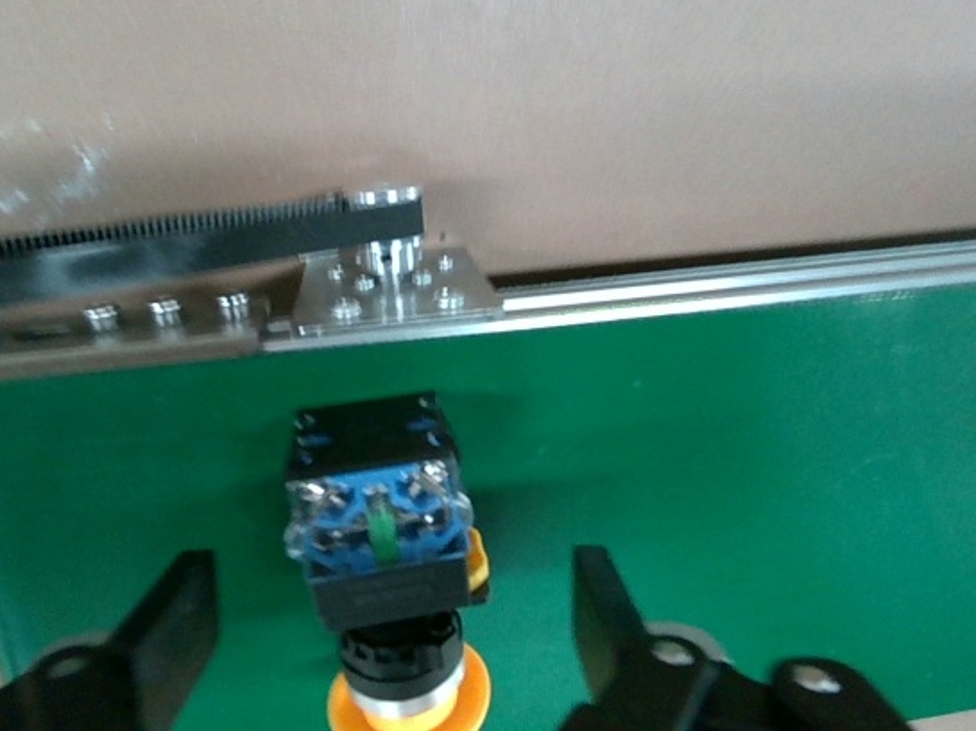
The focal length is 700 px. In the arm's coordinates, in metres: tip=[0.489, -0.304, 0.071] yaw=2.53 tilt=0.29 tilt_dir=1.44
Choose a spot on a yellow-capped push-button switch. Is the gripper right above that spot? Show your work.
Yellow-capped push-button switch: pixel (384, 545)
Where the gripper would land: (397, 571)
Offset right in the image ≈ -0.002 m
Offset up in the image ≈ 0.023 m
Image right, in the arm's axes = (cos(yaw), sin(yaw)) = (cos(2.53), sin(2.53)) = (-0.819, 0.574)
Image up, in the arm's axes = (-sin(yaw), cos(yaw)) = (-0.574, -0.819)
Move = offset right × image right + offset up × image up = -0.002 × (-0.819, 0.574) + 0.023 × (-0.574, -0.819) = (-0.012, -0.020) m
Goal = tip + move = (0.489, -0.304) + (-0.012, -0.020) = (0.477, -0.324) m
Length of the move = √((-0.012)² + (-0.020)²) = 0.023 m
Lined up (within 0.02 m)? 0.023 ≥ 0.02, so no
